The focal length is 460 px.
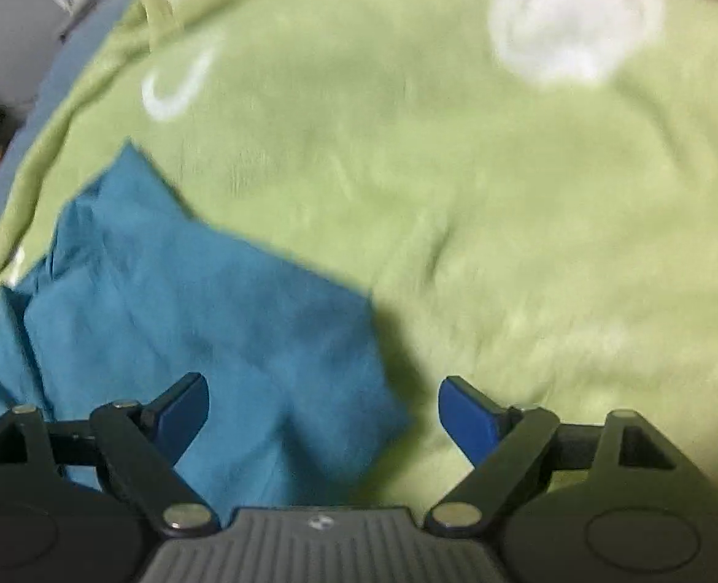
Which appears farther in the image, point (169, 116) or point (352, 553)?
point (169, 116)

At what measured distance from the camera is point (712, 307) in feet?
0.536

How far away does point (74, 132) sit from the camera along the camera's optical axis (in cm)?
48.3

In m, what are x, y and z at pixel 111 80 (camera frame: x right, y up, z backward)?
(-0.321, 0.277, -0.487)

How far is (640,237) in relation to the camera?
0.637 feet

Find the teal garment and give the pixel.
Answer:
(199,304)

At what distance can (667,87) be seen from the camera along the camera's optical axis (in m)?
0.208

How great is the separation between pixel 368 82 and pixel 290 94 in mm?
65

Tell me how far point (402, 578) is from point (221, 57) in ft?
1.409

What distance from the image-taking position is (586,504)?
0.058m

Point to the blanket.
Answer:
(524, 201)

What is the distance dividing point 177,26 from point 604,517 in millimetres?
616

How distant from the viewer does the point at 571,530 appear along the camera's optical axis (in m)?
0.052

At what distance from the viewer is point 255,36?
1.171 ft

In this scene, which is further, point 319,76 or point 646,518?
point 319,76

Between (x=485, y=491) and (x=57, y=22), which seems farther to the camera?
(x=57, y=22)

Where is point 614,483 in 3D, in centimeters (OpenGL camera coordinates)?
(4.2, -3.1, -6.1)

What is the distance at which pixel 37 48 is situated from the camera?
1.221 meters

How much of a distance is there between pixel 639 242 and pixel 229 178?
10.94 inches
